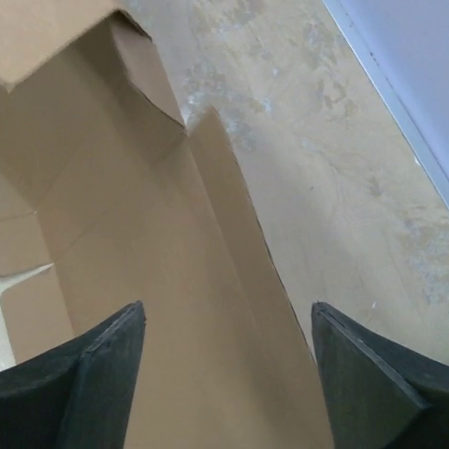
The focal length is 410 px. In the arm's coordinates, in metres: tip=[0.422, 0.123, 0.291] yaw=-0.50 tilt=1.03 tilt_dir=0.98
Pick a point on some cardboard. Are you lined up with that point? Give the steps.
Cardboard: at (103, 177)
Where the gripper would land if it went straight down: (206, 307)
Error right in the picture ~ -0.073 m
Error up in the picture ~ 0.097 m
Picture right, in the arm's axes = (cos(yaw), sin(yaw)) = (cos(-0.50), sin(-0.50)) = (0.878, -0.479)
Picture up, in the arm's axes = (-sin(yaw), cos(yaw)) = (0.479, 0.878)
Move = error right * picture right + error up * picture up = -0.073 * (0.878, -0.479) + 0.097 * (0.479, 0.878) = (-0.018, 0.120) m
Target = tip + move = (0.422, 0.123) + (-0.018, 0.120) = (0.404, 0.243) m
Distance to move = sqrt((-0.018)**2 + 0.120**2) = 0.121 m
Lined up (within 0.02 m)? 0.121 >= 0.02, so no
